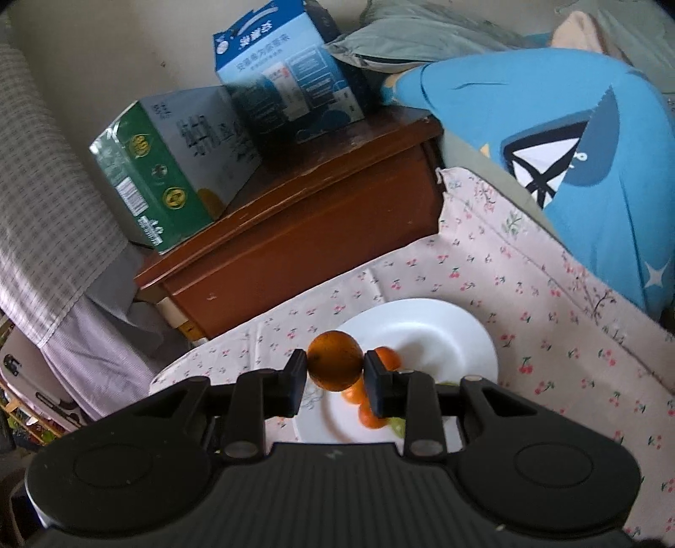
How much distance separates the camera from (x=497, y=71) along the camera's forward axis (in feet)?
0.57

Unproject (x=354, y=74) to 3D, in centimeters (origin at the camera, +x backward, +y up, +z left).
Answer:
(-46.4, 36.7, -3.7)

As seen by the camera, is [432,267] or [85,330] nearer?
[432,267]

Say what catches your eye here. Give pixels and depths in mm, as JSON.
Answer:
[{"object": "orange", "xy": [334, 366], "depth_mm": 134}, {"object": "white plate", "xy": [456, 337], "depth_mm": 282}]

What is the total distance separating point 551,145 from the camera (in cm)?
15.5

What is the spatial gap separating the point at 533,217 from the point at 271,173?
369mm

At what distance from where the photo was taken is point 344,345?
0.452 feet

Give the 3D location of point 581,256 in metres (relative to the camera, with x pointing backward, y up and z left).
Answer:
(-0.168, 0.018, -0.173)

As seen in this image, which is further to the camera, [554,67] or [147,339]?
[147,339]

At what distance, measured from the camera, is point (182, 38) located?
525mm

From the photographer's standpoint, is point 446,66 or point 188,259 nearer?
point 446,66

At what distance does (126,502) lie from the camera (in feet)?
0.11

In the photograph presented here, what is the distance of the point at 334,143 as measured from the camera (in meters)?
0.42

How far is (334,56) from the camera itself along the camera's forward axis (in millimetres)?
394

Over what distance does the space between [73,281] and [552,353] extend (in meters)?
0.78

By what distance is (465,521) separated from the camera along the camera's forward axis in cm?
3.6

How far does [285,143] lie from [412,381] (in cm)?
58.6

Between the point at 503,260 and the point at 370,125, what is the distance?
267mm
